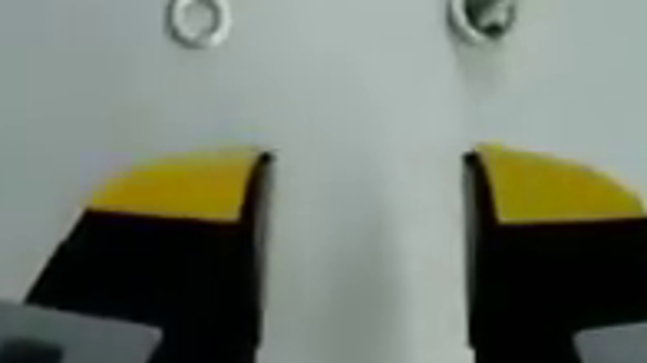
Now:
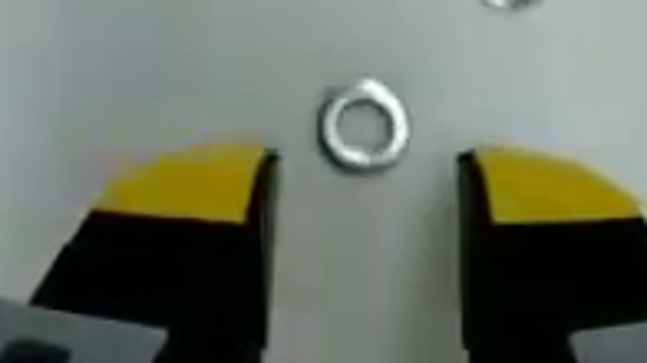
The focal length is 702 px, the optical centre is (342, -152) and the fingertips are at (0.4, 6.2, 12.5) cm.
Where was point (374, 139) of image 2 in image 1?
[205, 25]
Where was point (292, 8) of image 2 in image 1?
out of view
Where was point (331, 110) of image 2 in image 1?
[176, 6]
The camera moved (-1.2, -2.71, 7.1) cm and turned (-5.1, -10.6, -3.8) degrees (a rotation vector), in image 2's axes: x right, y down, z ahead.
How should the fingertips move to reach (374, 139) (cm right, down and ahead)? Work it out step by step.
In image 1: (205, 25)
Lens distortion: noticeable, but triangulation still works here
With the camera's turn undone = (205, 25) rotated by (5.1, 10.6, 3.8) degrees = (329, -48)
Disparity in y = -48 - 139 = -187 px
Pixels from centre = -48 - (-152) = 104 px
Depth = (focal length · move down - pixels from centre · move ahead) / disparity = (702 · (-2.71) - 104 · 7.1) / (-187) = (-1902.42 - 738.4) / (-187) = -2640.82 / (-187) = 14.1 cm
Right of the camera ≈ 0.7 cm
Down from the camera ≈ 6.2 cm
Offset = (right, down, depth) - fingertips = (0.7, 6.2, 14.1) - (0.4, 6.2, 12.5) = (0.3, 0.0, 1.6) cm
If I closed now, would that point be between the fingertips? no
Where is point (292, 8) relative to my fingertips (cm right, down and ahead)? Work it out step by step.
In image 1: out of view, so can't triangulate
Depth by eye ≈ 14.8 cm
Right of the camera = (x - centre x) · depth / focal length = (292 - 342) · 14.8 / 702 = -1.1 cm
Down from the camera = (y - centre y) · depth / focal length = (8 - (-152)) · 14.8 / 702 = 3.4 cm
Offset = (right, down, depth) - fingertips = (-1.1, 3.4, 14.8) - (0.4, 6.2, 12.5) = (-1.5, -2.8, 2.3) cm
If I closed now, would that point be between the fingertips? no
